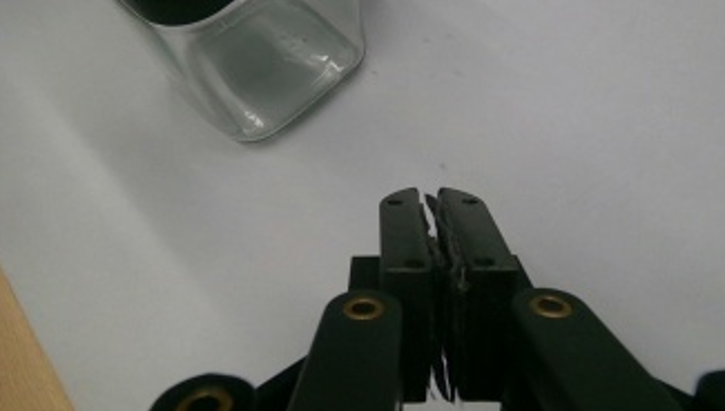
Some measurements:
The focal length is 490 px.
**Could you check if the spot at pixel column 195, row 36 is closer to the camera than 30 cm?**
yes

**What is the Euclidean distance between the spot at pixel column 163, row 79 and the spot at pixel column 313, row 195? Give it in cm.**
about 9.4 cm

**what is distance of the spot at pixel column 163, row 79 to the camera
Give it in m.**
about 0.218 m

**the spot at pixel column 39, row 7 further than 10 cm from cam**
yes

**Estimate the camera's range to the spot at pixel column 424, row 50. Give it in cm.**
about 20.5 cm

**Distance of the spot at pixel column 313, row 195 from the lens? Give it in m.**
about 0.183 m

